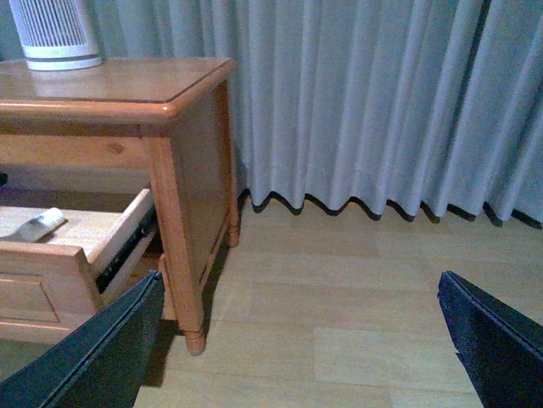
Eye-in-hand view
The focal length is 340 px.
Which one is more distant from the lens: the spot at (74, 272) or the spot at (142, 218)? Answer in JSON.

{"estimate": "spot at (142, 218)"}

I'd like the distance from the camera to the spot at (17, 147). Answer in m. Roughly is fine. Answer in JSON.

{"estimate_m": 0.44}

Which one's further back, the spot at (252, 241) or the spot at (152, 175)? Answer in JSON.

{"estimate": "spot at (252, 241)"}

